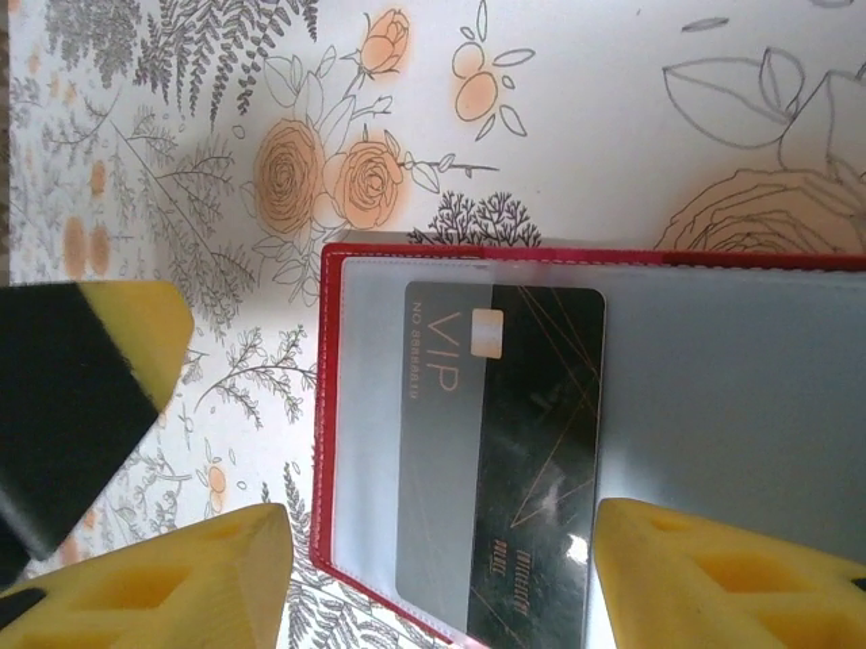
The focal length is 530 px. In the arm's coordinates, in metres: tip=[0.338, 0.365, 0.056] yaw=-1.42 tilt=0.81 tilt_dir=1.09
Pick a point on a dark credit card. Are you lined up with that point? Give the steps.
Dark credit card: at (521, 461)
Where the gripper would land if lowered vertically: (536, 482)
Gap right in the image ≈ -0.003 m
Gap up in the image ≈ 0.005 m
Image right, in the arm's axes = (cos(yaw), sin(yaw)) = (cos(-1.42), sin(-1.42)) = (0.150, -0.989)
Image up, in the arm's axes = (-sin(yaw), cos(yaw)) = (0.989, 0.150)
Move = gap right * image right + gap up * image up = -0.003 * (0.150, -0.989) + 0.005 * (0.989, 0.150) = (0.004, 0.004) m
Target = tip + move = (0.338, 0.365) + (0.004, 0.004) = (0.342, 0.369) m
Length of the move = sqrt(0.004^2 + 0.004^2) = 0.006 m
Lined up (within 0.02 m)? 0.006 < 0.02, so yes
